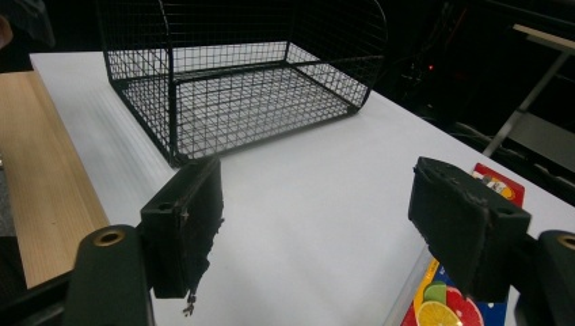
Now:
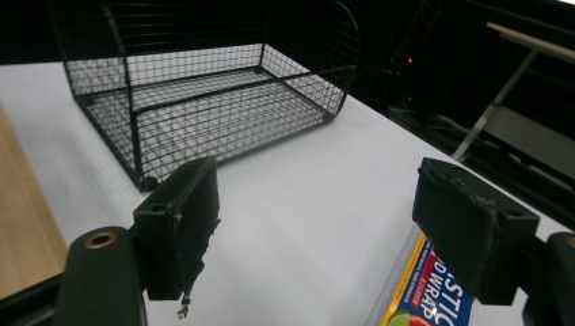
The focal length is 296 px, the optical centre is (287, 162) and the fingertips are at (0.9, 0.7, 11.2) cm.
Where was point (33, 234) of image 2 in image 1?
[72, 200]
